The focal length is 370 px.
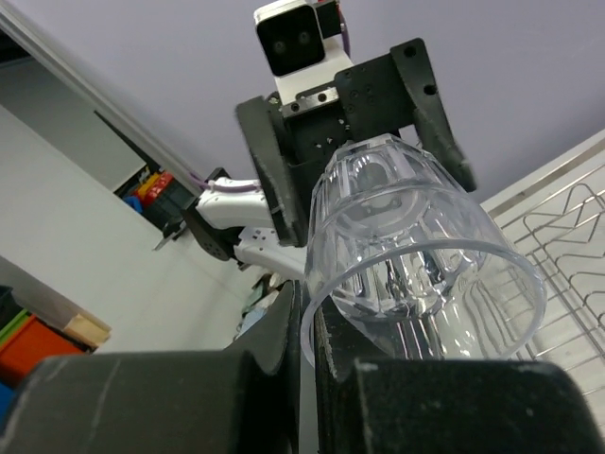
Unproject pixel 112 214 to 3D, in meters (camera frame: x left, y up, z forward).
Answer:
(1.421, 0.134, 2.651)

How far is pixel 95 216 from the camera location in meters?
2.57

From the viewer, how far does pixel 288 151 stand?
0.26 metres

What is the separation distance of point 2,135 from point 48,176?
372 mm

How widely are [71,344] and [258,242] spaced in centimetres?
201.3

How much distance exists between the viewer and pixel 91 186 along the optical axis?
265.6 centimetres

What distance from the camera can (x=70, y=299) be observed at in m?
2.20

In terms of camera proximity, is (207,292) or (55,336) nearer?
(55,336)

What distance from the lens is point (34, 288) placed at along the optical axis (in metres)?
2.19

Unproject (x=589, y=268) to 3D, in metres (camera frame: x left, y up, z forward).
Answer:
(-0.351, -0.044, 0.461)

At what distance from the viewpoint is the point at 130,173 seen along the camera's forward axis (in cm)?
298.6

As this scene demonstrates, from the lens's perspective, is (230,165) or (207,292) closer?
(230,165)

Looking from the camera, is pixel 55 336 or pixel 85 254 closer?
pixel 55 336

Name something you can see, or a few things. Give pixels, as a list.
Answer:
- glass (416, 256)

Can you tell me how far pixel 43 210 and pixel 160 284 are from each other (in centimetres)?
86.7

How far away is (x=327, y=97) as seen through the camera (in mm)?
255

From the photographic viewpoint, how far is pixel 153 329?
2430 mm

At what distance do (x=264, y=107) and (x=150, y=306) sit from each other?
8.364 ft
